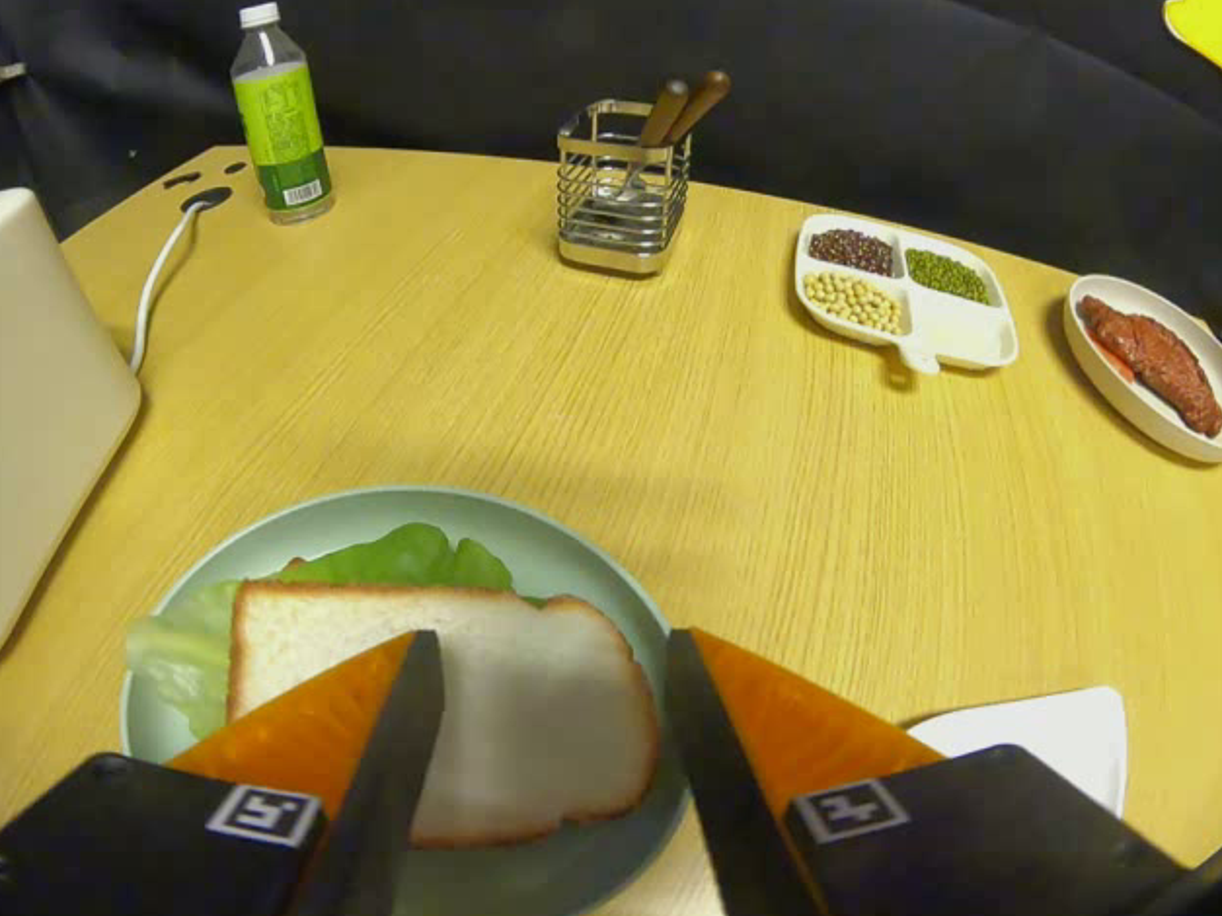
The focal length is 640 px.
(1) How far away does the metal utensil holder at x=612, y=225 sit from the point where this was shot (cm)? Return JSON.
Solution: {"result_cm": 41.1}
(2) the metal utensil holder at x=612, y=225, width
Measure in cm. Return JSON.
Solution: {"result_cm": 8.5}
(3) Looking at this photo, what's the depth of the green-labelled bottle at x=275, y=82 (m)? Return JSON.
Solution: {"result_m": 0.395}
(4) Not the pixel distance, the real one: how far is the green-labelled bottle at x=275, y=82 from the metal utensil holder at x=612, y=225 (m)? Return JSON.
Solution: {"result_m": 0.289}
